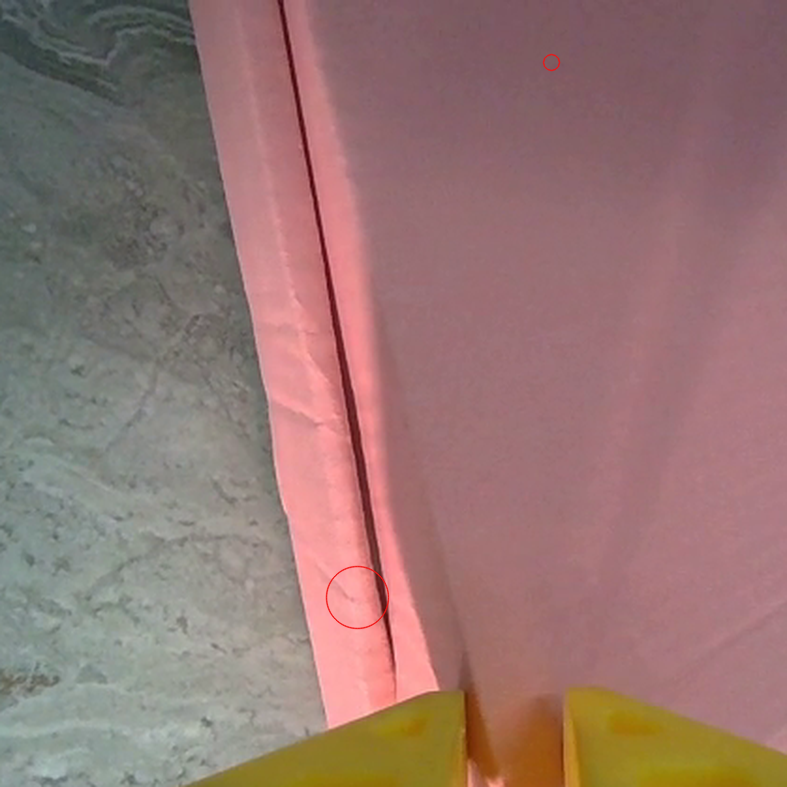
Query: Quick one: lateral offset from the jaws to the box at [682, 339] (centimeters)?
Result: right 2.7
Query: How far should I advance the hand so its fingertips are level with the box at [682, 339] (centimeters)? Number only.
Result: 4.4
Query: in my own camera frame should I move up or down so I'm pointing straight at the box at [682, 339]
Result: up
